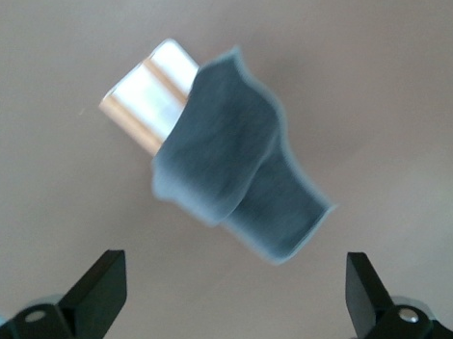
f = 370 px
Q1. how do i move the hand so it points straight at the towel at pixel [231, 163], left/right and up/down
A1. Pointing the fingers straight at the towel at pixel [231, 163] calls for a shift of 19 mm left and 2 mm up.

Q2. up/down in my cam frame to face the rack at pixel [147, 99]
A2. Going by the hand-eye camera, the hand must shift toward the rack at pixel [147, 99] up.

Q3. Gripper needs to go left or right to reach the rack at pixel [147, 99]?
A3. To grasp the rack at pixel [147, 99], the jaws have to slide left.

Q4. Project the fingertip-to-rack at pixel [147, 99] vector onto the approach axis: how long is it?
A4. The forward offset of the rack at pixel [147, 99] from the gripper's fingertips along the tool axis is 281 mm.

